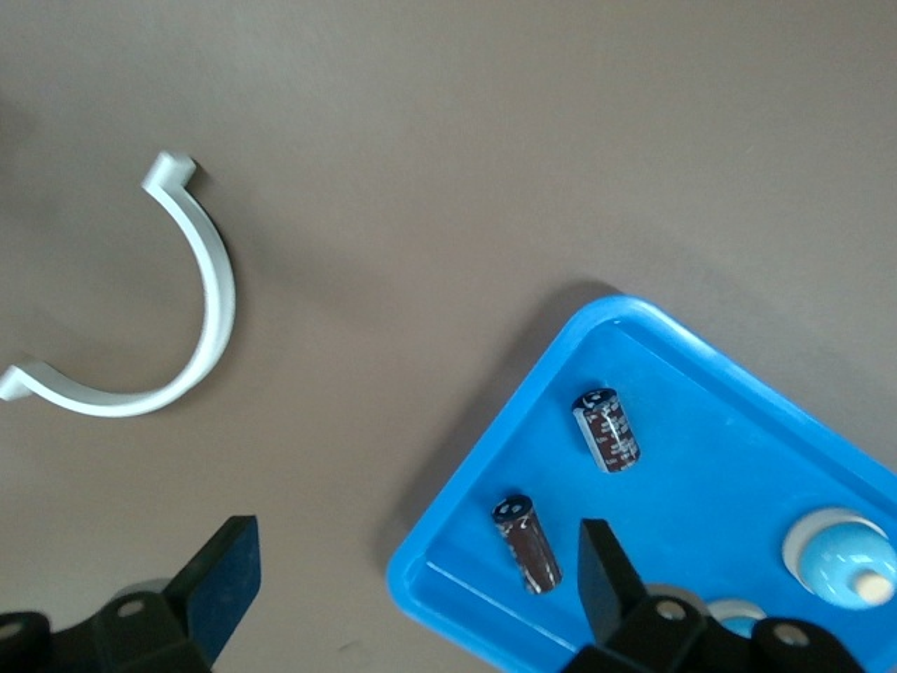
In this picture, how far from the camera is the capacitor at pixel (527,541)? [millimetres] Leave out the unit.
358
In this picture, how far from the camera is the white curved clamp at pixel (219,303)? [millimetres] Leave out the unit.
329
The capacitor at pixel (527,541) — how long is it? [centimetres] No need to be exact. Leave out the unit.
7
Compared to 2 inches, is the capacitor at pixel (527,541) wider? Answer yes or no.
No
